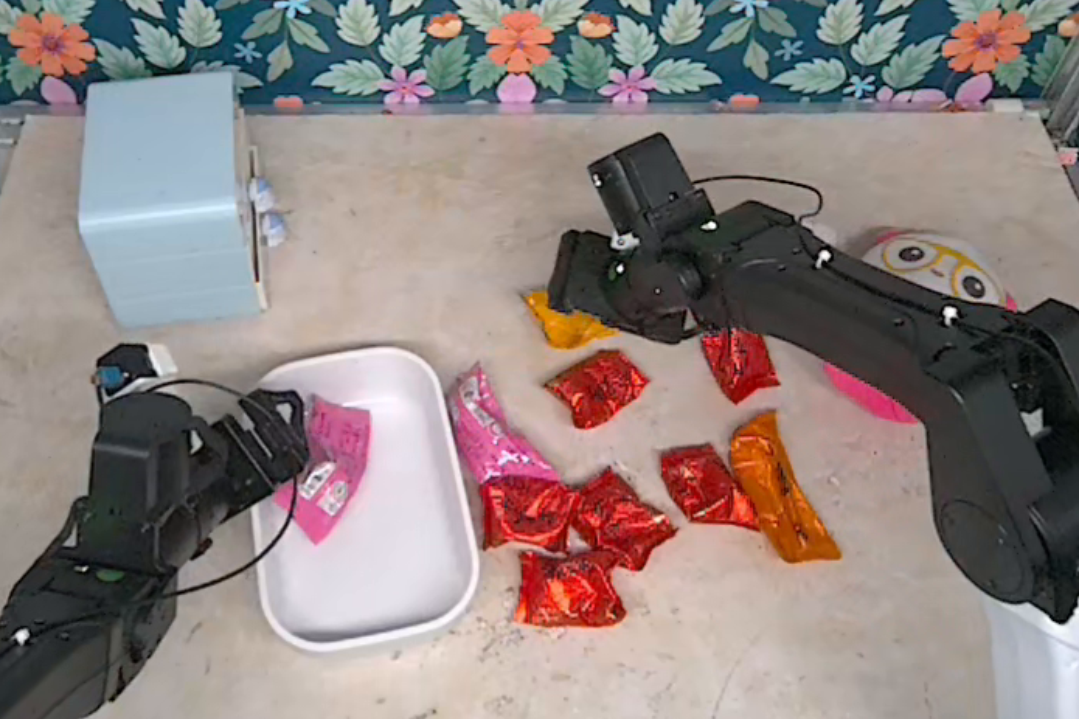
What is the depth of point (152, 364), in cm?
82.3
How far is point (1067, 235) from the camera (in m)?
1.135
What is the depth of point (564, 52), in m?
1.205
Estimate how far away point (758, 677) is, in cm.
85.8
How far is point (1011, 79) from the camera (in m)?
1.248
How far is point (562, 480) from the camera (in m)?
0.952
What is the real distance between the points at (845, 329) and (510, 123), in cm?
62.5
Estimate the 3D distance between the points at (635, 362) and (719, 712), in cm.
29.4
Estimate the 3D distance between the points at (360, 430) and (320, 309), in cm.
14.5
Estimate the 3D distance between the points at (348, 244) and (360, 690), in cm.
42.8
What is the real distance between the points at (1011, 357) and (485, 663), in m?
0.471
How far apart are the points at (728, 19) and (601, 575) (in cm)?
59.5
